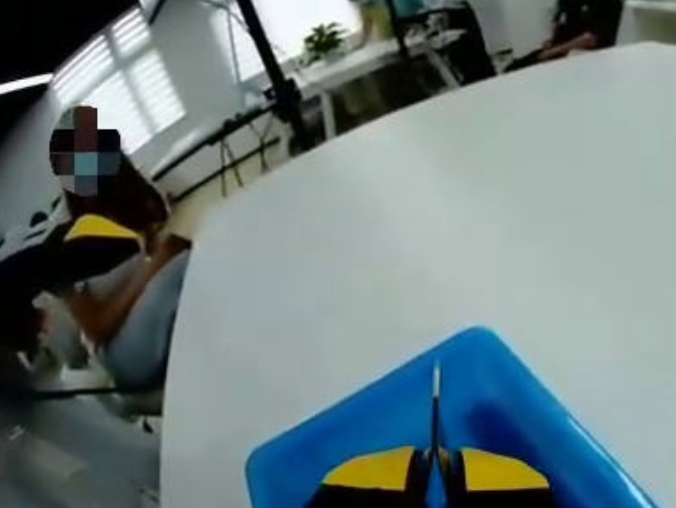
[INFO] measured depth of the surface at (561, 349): 17.0 centimetres
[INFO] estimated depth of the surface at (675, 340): 13.4 centimetres
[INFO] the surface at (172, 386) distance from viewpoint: 29.8 centimetres
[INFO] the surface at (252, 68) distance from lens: 366.7 centimetres
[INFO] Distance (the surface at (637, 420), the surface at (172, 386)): 34.1 centimetres
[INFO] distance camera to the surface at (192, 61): 351.6 centimetres
